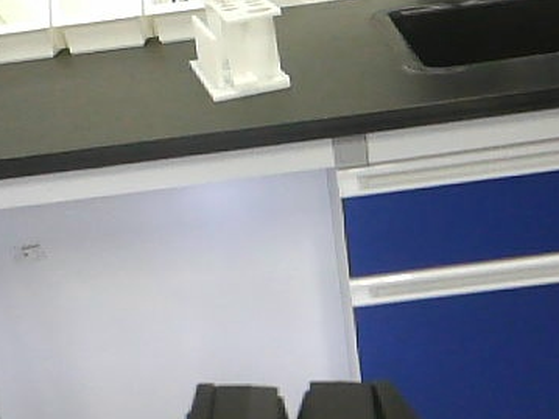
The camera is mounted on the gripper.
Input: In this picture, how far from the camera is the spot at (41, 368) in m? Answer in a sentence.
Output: It's 1.41 metres away.
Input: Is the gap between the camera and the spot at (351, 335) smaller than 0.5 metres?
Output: No
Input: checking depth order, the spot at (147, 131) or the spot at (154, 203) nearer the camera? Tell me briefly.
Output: Going with the spot at (147, 131).
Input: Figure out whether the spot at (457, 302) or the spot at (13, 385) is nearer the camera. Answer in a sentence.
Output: I'd say the spot at (457, 302).
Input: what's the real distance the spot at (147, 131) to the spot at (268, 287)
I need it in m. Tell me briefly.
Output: Best guess: 0.53 metres.
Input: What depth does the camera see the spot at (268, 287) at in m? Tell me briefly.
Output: 1.34 metres from the camera.
